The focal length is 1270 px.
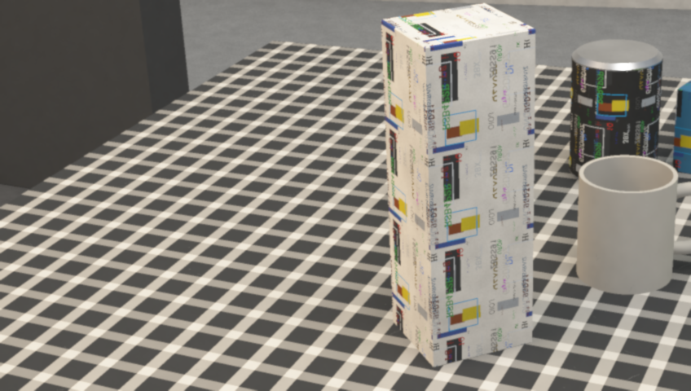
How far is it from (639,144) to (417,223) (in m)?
0.323

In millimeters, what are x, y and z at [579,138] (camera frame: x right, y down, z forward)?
(196, -48, 1063)

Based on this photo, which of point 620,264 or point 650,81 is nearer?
point 620,264

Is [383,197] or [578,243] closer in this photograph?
[578,243]

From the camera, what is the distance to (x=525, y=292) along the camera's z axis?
826 millimetres

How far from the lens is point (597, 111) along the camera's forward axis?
1.040 metres

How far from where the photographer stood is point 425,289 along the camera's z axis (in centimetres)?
80.8

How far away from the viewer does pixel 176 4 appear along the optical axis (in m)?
2.810

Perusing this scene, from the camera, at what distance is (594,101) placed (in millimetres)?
1038

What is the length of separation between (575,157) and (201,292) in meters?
0.348

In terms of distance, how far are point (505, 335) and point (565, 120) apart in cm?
42.9

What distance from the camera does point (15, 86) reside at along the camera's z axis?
2.920 metres

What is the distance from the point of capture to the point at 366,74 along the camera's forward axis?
1.373m

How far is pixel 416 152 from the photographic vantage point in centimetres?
77.7

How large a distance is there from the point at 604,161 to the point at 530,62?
187 millimetres

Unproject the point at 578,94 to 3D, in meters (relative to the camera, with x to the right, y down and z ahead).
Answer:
(0.193, -0.084, 1.051)

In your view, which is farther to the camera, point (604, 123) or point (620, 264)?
point (604, 123)

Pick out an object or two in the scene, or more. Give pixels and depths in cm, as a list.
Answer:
- can (614, 101): 103.1 cm
